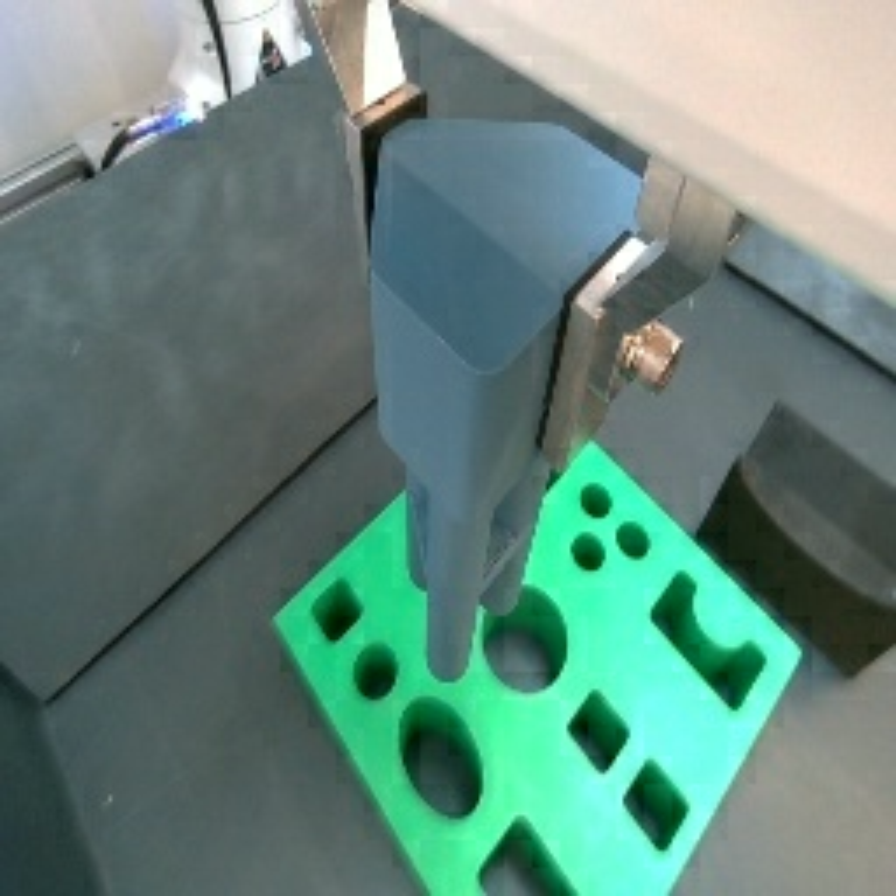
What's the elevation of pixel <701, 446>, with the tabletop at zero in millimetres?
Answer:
Around 0 mm.
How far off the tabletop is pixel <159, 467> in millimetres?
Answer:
Around 59 mm.
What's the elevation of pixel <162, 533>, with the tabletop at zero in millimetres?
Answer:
Around 32 mm.
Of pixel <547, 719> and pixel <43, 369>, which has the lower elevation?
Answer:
Pixel <547, 719>.
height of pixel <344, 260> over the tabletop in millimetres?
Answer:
Around 74 mm.
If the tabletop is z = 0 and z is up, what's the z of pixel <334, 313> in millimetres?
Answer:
Around 56 mm.
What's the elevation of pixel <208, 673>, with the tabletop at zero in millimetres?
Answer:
Around 0 mm.
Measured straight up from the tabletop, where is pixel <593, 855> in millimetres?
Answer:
Around 50 mm.
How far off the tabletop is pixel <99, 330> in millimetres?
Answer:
Around 126 mm.
